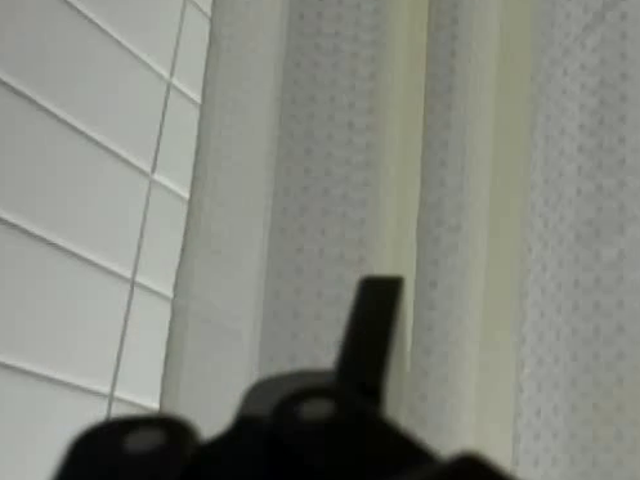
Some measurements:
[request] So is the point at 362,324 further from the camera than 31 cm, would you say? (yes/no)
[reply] No
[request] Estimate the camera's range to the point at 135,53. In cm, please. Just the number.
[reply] 63.5
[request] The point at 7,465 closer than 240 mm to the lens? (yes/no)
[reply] No
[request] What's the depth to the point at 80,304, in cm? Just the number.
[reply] 58.6
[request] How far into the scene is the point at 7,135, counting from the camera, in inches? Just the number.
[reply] 21.5
